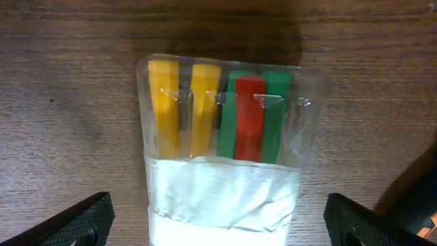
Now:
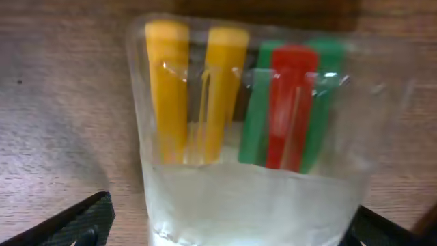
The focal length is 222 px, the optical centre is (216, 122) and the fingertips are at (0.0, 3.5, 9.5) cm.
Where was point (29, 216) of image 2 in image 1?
[47, 211]
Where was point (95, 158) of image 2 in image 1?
[106, 159]
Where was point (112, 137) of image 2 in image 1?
[120, 142]
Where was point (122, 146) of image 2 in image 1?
[128, 149]
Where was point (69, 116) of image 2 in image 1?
[87, 126]
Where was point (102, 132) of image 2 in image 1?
[112, 138]
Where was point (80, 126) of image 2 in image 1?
[95, 134]
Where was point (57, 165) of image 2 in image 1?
[74, 166]
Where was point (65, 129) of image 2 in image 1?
[83, 136]
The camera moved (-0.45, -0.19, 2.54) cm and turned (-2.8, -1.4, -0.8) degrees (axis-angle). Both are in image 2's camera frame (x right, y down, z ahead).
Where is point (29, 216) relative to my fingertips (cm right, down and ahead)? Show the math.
Same point in image 1: (47, 211)
Lens distortion: small
Without the rotation = (47, 211) rotated by (2.8, 1.4, 0.8) degrees = (57, 195)
Shift in x = 57 - 29 = 28 px
Pixels from centre = 57 - 216 = -159 px
Depth = (focal length · move right - pixels from centre · move ahead) / shift = (222 · (-0.45) - (-159) · 2.54) / 28 = (-99.9 - (-403.86)) / 28 = 303.96 / 28 = 10.9 cm
Right of the camera = (x - centre x) · depth / focal length = (29 - 216) · 10.9 / 222 = -9.2 cm
Down from the camera = (y - centre y) · depth / focal length = (216 - 122) · 10.9 / 222 = 4.6 cm
From the fingertips = (right, down, depth) - fingertips = (-9.2, 4.6, 10.9) - (0.0, 3.5, 9.5) = (-9.2, 1.1, 1.4) cm
If I closed now, would that point be between the fingertips? no
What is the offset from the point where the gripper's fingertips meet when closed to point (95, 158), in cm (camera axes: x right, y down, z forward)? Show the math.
Same point in image 1: (106, 159)
Lens distortion: small
Without the rotation = (106, 159) rotated by (2.8, 1.4, 0.8) degrees = (113, 146)
Shift in x = 113 - 95 = 18 px
Pixels from centre = 113 - 216 = -103 px
Depth = (focal length · move right - pixels from centre · move ahead) / shift = (222 · (-0.45) - (-103) · 2.54) / 18 = (-99.9 - (-261.62)) / 18 = 161.72 / 18 = 9.0 cm
Right of the camera = (x - centre x) · depth / focal length = (95 - 216) · 9.0 / 222 = -4.9 cm
Down from the camera = (y - centre y) · depth / focal length = (158 - 122) · 9.0 / 222 = 1.5 cm
From the fingertips = (right, down, depth) - fingertips = (-4.9, 1.5, 9.0) - (0.0, 3.5, 9.5) = (-4.9, -2.0, -0.5) cm
If I closed now, would that point be between the fingertips? no
